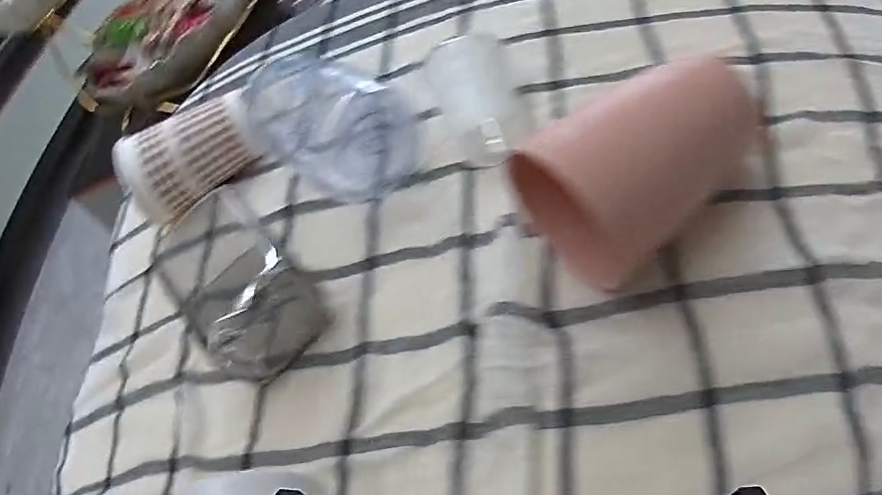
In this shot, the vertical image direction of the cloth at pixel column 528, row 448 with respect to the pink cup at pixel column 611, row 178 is down.
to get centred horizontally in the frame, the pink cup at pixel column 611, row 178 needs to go left.
